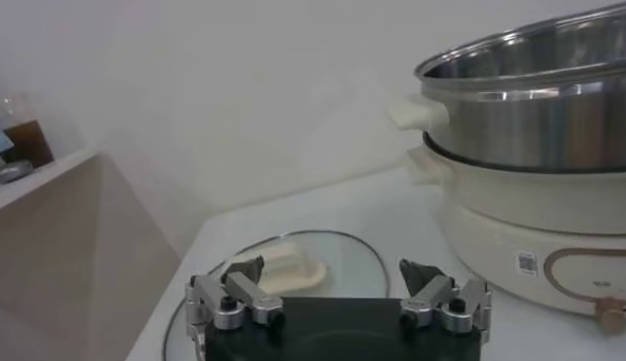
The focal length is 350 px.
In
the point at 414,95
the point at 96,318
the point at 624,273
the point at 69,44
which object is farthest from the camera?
the point at 96,318

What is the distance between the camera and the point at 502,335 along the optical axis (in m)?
0.309

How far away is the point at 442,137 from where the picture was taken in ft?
1.064

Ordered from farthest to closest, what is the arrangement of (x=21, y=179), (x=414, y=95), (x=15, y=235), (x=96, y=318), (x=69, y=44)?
(x=96, y=318), (x=15, y=235), (x=69, y=44), (x=21, y=179), (x=414, y=95)

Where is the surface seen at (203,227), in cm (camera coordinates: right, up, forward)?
(-22.0, -9.5, 70.5)

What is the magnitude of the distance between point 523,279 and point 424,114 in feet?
0.567

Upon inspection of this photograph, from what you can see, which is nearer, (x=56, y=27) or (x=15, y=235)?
(x=56, y=27)

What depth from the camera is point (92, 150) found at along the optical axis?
0.696 meters

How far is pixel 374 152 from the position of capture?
683 millimetres

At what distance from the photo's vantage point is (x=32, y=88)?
2.145ft

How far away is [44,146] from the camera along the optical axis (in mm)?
645

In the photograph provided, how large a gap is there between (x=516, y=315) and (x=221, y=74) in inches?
22.67

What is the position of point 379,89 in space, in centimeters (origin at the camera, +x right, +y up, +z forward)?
(12.4, 16.7, 63.5)

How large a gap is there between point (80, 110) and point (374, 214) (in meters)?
0.589

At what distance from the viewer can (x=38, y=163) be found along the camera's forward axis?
2.080 ft

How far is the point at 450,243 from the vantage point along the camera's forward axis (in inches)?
15.91

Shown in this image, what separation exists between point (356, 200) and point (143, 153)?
1.430 feet

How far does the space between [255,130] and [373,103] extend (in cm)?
23.1

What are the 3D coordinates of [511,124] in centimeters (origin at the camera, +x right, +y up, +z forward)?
(14.7, 4.2, 25.1)

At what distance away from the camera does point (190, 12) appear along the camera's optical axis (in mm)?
597

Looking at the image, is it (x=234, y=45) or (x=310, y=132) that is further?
(x=310, y=132)

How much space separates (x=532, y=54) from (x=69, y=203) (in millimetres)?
884
